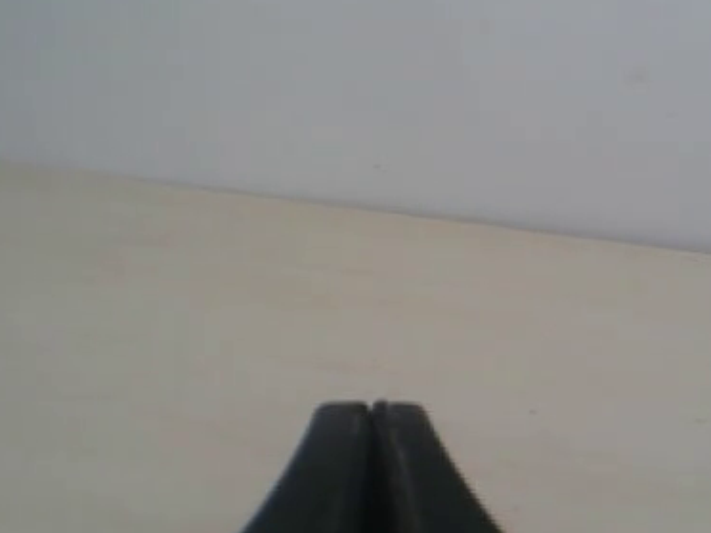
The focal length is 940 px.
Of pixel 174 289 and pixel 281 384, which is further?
pixel 174 289

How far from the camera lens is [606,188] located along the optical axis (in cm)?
66.9

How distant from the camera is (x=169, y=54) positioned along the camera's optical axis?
651mm

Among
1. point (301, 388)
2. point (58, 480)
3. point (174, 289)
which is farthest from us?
point (174, 289)

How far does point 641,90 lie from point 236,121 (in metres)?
0.282

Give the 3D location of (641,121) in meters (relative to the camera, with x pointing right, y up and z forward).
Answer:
(0.196, 0.100, 0.640)

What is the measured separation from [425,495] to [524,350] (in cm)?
46.5

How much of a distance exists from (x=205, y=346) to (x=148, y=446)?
0.285 ft

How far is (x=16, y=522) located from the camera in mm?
399

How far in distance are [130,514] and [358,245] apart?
0.282m

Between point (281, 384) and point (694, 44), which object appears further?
point (694, 44)

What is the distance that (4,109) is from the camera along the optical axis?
688 mm

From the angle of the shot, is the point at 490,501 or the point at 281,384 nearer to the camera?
the point at 490,501

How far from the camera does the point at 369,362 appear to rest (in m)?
0.521

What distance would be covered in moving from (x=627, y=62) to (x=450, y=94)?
0.119 m

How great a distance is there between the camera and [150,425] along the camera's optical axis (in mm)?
460

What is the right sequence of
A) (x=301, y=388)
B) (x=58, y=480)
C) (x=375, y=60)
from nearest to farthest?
(x=58, y=480), (x=301, y=388), (x=375, y=60)

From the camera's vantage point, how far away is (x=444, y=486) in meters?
0.095

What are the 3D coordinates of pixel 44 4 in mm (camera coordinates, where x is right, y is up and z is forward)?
(-212, 179, 641)

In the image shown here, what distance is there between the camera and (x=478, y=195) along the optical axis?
684mm

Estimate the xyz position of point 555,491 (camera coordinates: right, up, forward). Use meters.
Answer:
(0.093, -0.104, 0.443)

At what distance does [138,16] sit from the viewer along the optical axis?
2.093 feet

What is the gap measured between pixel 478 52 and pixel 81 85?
28.3cm
